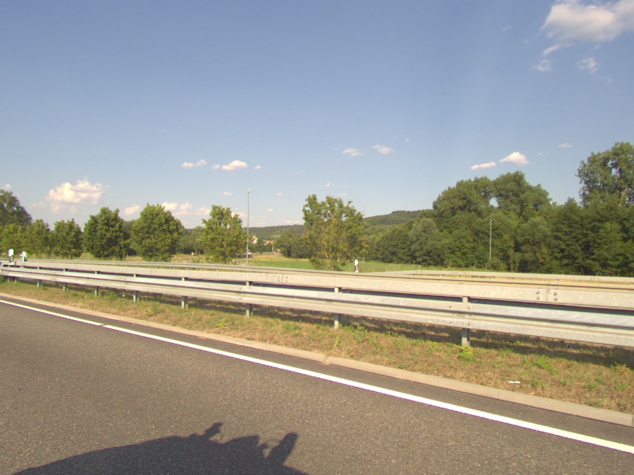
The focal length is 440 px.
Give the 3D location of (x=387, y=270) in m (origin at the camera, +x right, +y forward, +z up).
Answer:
(4.12, 26.07, -1.87)

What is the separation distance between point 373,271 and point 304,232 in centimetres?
1550

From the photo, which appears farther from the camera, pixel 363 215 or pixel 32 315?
pixel 363 215

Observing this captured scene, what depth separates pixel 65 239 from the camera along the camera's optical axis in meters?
76.8

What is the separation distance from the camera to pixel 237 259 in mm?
50704

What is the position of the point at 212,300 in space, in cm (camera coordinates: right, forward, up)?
(-202, 836, -119)

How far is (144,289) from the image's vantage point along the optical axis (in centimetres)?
964

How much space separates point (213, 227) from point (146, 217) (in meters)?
15.2

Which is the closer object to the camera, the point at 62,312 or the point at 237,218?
the point at 62,312

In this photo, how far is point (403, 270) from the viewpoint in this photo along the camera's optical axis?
24.7 meters

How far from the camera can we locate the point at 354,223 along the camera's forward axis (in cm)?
3897

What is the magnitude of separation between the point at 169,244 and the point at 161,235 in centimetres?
371

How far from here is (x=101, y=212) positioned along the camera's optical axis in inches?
2647

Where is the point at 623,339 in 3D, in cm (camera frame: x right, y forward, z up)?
(307, 464, -100)

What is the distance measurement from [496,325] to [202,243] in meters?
46.3

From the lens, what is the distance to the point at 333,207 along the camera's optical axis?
131 ft

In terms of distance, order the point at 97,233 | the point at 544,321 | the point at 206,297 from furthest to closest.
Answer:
1. the point at 97,233
2. the point at 206,297
3. the point at 544,321

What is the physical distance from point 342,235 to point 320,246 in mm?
2220

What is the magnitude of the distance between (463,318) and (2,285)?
1763 cm

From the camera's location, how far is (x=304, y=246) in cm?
4025

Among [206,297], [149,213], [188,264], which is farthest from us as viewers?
[149,213]

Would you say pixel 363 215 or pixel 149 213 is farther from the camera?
pixel 149 213

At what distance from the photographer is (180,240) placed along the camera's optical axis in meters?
59.7
